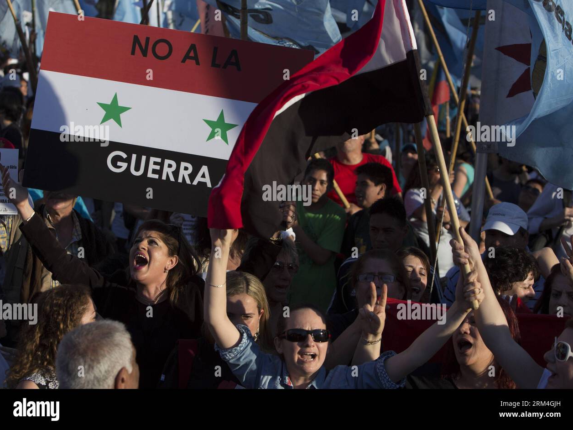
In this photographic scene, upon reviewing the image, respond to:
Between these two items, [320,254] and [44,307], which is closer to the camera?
[44,307]

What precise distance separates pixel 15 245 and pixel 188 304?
1586 mm

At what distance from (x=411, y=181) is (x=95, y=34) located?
376 centimetres

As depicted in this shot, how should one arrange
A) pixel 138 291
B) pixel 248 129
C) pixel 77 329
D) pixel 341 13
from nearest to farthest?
1. pixel 77 329
2. pixel 248 129
3. pixel 138 291
4. pixel 341 13

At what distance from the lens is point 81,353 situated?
2.89 meters

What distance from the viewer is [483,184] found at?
187 inches

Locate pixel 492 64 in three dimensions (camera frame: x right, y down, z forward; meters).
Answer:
(1.27, -0.93, 4.93)

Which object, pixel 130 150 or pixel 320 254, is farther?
pixel 320 254

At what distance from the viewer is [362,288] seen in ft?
14.7

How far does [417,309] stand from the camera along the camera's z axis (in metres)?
4.31

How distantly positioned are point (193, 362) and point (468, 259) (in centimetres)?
138

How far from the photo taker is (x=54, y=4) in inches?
381

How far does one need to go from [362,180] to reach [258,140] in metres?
3.07

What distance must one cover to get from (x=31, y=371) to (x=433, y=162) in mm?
5247

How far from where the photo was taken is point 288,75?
4766 mm

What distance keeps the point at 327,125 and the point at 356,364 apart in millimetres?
1203

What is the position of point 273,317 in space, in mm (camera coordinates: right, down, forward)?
(-77, 630, 4918)

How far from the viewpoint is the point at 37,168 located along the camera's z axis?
14.8 feet

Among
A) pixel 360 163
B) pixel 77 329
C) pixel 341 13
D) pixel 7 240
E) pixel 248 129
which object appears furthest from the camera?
pixel 341 13

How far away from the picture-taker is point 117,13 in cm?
1001

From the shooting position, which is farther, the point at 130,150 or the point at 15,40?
the point at 15,40

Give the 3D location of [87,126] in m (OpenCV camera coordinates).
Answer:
(-1.15, -0.51, 4.62)

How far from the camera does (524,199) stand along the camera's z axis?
26.3 feet
